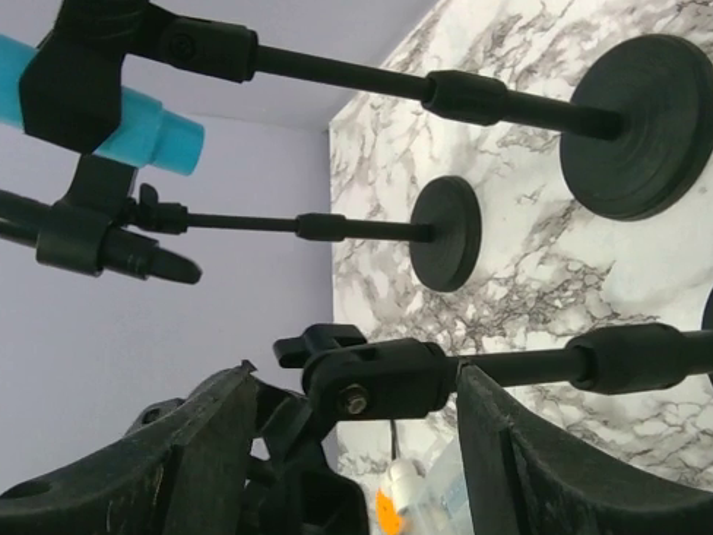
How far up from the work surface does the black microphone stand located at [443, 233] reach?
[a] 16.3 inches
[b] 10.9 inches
[b]
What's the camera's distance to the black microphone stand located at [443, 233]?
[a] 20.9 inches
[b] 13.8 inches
[a]
